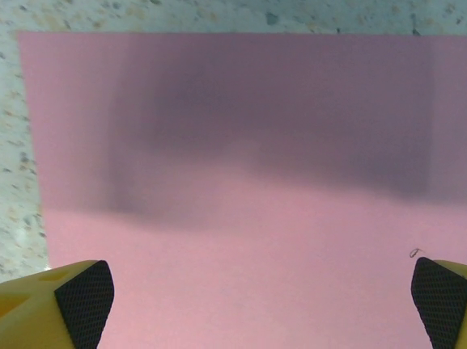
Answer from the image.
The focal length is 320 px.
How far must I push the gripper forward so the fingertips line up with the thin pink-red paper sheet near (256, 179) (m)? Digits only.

0.032

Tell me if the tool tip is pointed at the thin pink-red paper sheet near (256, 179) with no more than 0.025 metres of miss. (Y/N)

Y

